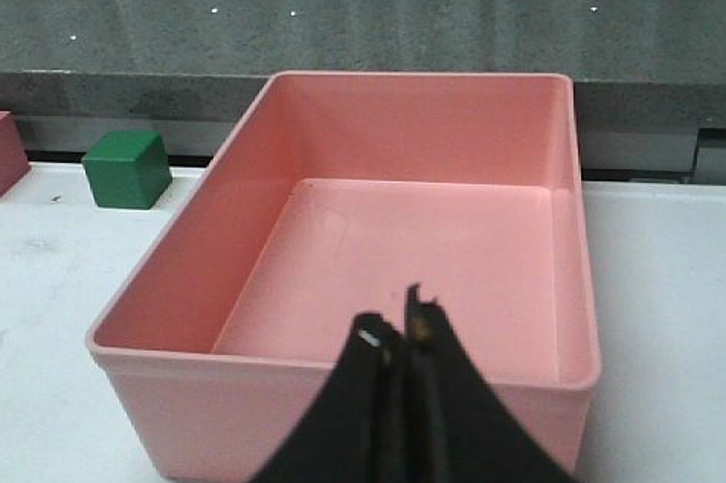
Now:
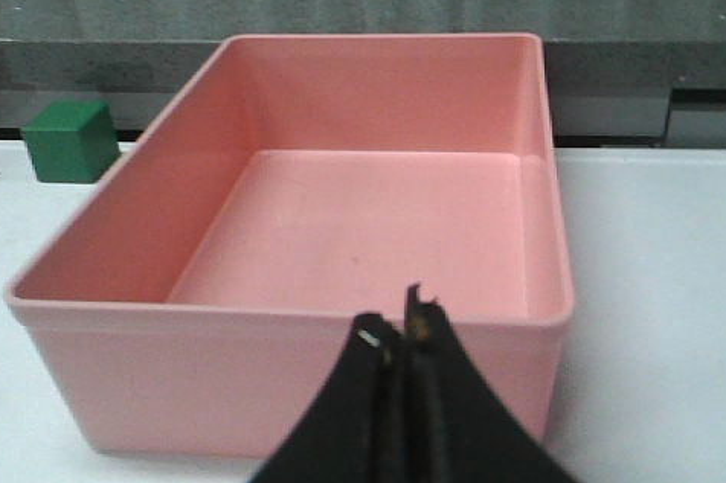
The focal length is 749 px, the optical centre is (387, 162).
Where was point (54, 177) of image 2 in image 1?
[112, 203]
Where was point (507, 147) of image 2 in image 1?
[538, 180]
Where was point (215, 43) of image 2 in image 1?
[262, 78]
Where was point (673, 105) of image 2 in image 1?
[701, 143]
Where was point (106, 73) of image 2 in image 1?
[158, 105]
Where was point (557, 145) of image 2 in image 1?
[587, 180]
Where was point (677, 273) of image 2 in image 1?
[701, 313]
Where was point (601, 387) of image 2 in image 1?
[626, 427]
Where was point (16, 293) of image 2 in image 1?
[95, 340]
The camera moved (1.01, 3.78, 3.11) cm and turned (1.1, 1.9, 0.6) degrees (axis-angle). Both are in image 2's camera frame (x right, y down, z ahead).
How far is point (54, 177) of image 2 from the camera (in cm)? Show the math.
In image 1: (112, 203)
Lens distortion: small
With the camera's turn undone = (112, 203) rotated by (-1.1, -1.9, -0.6) degrees = (84, 221)
Parallax in y = 221 - 177 = 44 px
Pixels from centre = 221 - 162 = 59 px
Depth = (focal length × move down - pixels from centre × move ahead) / parallax = (749 × 3.78 - 59 × 3.11) / 44 = (2831.22 - 183.49) / 44 = 2647.73 / 44 = 60.2 cm
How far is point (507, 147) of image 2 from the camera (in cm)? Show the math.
In image 1: (538, 180)
Lens distortion: small
With the camera's turn undone = (538, 180) rotated by (-1.1, -1.9, -0.6) degrees = (513, 193)
Parallax in y = 193 - 147 = 46 px
Pixels from centre = 193 - 162 = 31 px
Depth = (focal length × move down - pixels from centre × move ahead) / parallax = (749 × 3.78 - 31 × 3.11) / 46 = (2831.22 - 96.41) / 46 = 2734.81 / 46 = 59.5 cm
